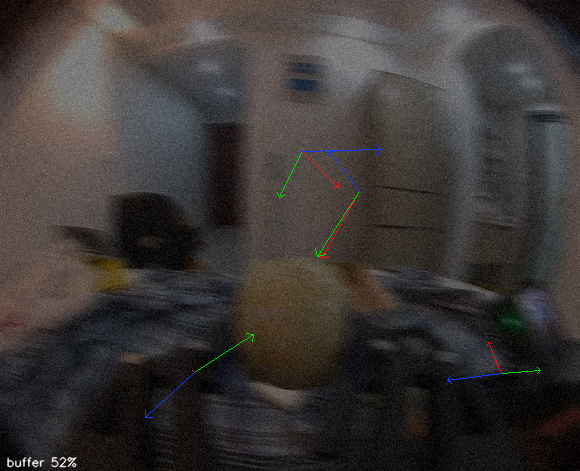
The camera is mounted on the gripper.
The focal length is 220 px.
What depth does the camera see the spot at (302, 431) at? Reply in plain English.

Roughly 15.3 centimeters from the viewpoint.

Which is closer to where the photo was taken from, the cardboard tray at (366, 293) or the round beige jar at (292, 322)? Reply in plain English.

The nearer one is the round beige jar.

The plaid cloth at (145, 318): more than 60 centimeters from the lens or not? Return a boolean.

False

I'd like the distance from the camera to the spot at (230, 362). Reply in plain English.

It's about 7.9 centimeters away.

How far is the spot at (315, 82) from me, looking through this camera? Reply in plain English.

Close to 150.3 centimeters.

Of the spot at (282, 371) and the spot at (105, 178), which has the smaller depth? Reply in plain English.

The spot at (282, 371), I think.

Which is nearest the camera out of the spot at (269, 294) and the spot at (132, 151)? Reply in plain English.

The spot at (269, 294) is the nearer one.

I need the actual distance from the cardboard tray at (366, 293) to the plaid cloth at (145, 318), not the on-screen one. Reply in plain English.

Best guess: 42.5 centimeters.

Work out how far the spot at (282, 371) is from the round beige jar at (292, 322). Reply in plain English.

Just about 2.2 centimeters.

